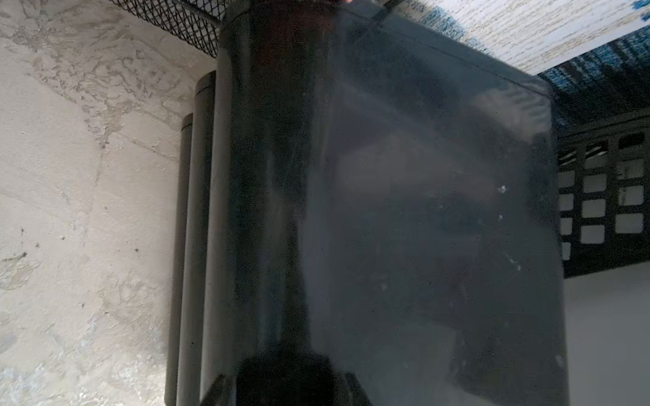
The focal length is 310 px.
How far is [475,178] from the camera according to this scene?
0.475 ft

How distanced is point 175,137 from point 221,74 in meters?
0.155

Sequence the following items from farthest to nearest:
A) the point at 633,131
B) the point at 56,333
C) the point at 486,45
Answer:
1. the point at 486,45
2. the point at 633,131
3. the point at 56,333

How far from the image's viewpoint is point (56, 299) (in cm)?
18.9

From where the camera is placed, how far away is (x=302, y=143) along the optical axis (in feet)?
0.318

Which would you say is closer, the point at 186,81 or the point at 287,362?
the point at 287,362

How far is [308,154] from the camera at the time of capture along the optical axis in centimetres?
9.7

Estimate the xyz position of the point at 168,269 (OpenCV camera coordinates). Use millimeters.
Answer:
(-123, 49, 228)

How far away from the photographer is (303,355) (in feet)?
0.280

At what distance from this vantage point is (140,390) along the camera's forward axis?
21.0cm

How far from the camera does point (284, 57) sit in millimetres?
102

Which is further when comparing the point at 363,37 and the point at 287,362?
the point at 363,37

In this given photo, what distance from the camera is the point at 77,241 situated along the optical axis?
0.651ft

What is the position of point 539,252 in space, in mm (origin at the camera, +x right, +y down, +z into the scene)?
(103, 23, 165)

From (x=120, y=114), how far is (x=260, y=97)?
183mm

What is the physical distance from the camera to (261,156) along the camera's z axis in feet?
0.310

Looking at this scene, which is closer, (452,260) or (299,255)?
(299,255)

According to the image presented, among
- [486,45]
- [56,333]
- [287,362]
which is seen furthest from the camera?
[486,45]

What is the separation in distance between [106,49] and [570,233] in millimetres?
396

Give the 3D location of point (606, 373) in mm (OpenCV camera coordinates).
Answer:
(194, 112, 237)

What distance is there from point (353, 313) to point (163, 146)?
20.8 cm

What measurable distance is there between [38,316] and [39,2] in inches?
8.01
